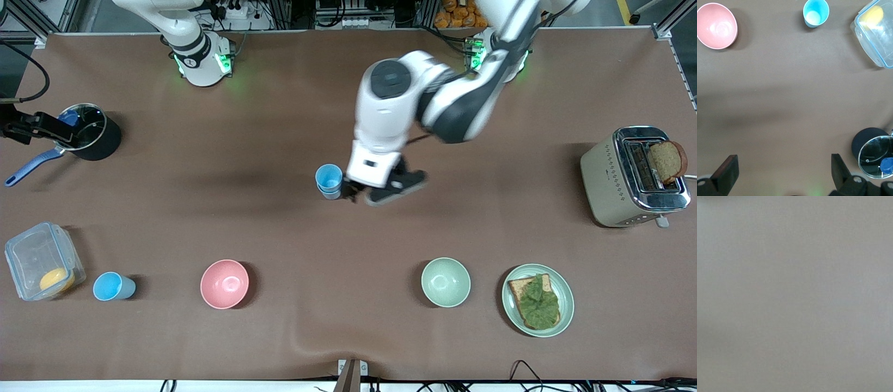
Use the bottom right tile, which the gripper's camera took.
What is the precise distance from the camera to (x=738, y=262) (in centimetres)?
42.4

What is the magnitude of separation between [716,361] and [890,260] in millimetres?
236

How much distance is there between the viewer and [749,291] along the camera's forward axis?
0.425 metres

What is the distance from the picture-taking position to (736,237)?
424 millimetres

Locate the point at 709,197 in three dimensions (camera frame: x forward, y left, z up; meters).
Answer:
(0.422, 0.096, 0.109)

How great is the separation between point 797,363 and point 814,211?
7.01 inches

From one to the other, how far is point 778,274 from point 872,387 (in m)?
0.176

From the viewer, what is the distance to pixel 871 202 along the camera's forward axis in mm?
428

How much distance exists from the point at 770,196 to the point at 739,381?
21.6 centimetres

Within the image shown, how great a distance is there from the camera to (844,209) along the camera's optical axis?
42.7cm

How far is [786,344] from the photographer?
0.428 m

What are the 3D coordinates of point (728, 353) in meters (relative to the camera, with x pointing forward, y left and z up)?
(0.426, 0.076, -0.069)

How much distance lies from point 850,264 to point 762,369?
0.526ft

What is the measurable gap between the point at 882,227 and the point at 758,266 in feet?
0.500

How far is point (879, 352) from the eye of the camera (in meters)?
0.431

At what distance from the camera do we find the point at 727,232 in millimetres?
424

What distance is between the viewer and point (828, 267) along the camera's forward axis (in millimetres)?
428

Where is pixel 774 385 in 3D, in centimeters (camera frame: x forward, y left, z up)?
(42.8, 2.3, -10.7)
